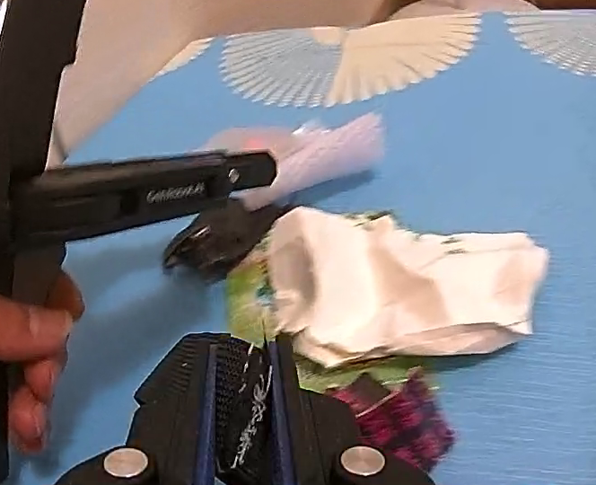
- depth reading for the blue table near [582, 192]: 10.9 inches
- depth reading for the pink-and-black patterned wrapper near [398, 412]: 6.8 inches
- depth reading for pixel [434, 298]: 9.2 inches
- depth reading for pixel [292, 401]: 3.6 inches
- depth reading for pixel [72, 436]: 9.4 inches
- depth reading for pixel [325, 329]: 9.5 inches
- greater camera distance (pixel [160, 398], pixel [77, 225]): pixel [77, 225]
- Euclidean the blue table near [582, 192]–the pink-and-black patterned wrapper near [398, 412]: 7.2 inches
